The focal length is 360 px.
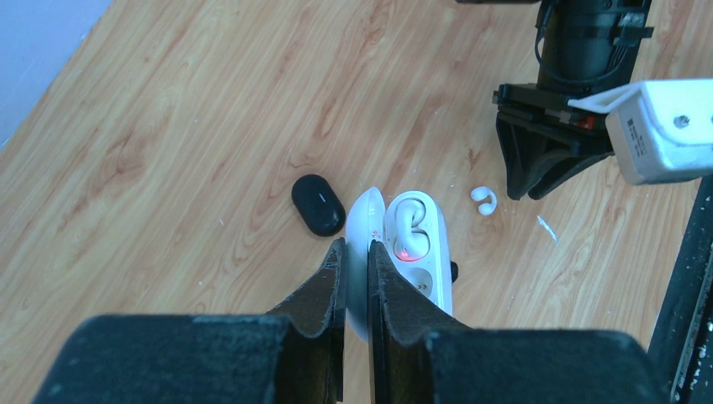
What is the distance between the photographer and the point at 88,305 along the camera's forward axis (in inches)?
14.58

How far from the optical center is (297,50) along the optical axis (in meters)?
0.425

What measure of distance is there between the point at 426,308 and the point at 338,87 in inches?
14.27

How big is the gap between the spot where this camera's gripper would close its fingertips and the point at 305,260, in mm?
222

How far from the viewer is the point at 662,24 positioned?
0.389m

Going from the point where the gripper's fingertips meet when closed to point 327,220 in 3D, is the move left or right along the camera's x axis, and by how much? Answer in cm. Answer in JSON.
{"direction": "left", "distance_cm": 3.2}

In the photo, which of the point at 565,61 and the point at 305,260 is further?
the point at 305,260

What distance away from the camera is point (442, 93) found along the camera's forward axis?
0.393 metres

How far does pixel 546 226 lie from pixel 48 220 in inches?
20.81

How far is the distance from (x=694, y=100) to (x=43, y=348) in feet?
1.809

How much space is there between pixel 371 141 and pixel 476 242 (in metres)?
0.149

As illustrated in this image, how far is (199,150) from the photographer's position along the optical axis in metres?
0.404

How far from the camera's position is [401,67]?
15.98 inches

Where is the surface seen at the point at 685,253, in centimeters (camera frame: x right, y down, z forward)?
(29.7, 4.4, 33.1)

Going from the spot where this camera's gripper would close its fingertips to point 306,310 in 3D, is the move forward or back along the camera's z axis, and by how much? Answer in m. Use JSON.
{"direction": "back", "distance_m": 0.070}

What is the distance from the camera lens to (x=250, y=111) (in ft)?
1.345

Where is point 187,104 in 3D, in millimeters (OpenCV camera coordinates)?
(-205, -117, 420)

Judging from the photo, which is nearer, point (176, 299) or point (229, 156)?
point (176, 299)

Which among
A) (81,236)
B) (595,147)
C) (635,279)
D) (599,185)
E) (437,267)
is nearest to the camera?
(437,267)

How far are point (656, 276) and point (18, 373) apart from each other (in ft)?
2.031

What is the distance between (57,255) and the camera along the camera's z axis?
1.271ft

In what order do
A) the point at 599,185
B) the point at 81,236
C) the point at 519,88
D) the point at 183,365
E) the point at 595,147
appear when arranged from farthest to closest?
the point at 81,236 → the point at 599,185 → the point at 519,88 → the point at 595,147 → the point at 183,365

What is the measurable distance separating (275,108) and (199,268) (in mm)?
190

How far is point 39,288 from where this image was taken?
14.96 inches

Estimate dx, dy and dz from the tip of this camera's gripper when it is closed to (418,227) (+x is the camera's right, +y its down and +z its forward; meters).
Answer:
(0.025, -0.008, 0.005)

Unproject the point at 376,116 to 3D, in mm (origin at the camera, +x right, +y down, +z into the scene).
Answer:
(14, -96, 393)

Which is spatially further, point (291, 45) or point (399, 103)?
point (291, 45)
